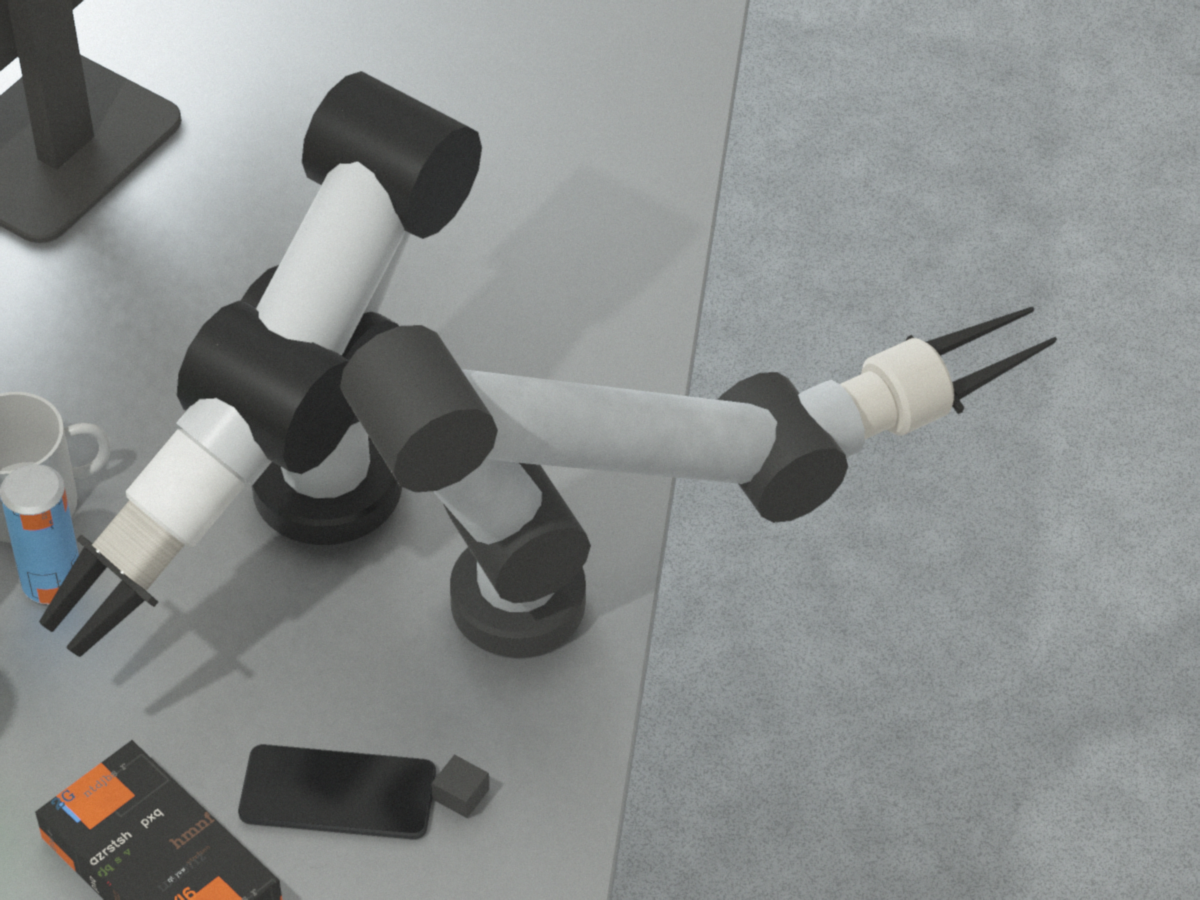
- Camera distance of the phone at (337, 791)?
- 8.0 feet
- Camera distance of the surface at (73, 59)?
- 9.3 feet
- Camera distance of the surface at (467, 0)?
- 10.0 feet
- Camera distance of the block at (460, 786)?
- 8.0 feet
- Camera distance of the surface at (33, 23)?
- 9.0 feet
